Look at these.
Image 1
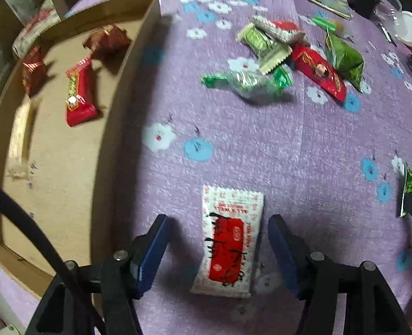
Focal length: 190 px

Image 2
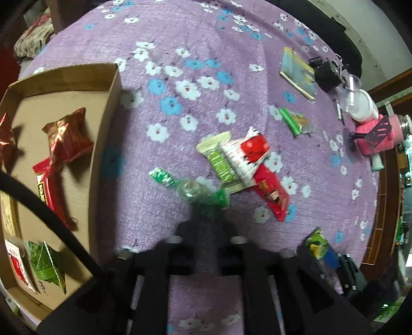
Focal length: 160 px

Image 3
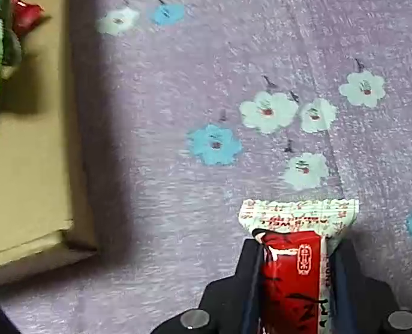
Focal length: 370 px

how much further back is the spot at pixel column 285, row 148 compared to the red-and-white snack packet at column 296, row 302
approximately 6.4 cm
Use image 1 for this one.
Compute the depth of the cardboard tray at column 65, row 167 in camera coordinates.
approximately 13.1 cm
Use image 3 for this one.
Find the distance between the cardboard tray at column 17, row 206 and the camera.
approximately 16.4 cm
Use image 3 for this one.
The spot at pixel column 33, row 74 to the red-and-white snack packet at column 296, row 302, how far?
approximately 18.5 cm
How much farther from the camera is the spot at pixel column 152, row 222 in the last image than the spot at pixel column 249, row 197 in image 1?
3.8 cm
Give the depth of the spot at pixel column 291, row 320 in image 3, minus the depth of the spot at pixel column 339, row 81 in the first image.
-3.4 cm
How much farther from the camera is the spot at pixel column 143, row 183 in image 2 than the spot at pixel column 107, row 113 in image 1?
2.8 cm
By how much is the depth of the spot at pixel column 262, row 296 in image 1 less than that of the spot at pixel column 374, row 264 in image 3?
2.9 cm
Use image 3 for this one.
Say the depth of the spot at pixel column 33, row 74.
approximately 19.5 cm
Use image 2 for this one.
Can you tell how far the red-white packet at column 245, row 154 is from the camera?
approximately 12.1 cm
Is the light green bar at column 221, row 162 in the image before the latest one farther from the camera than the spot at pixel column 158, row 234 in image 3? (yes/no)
no
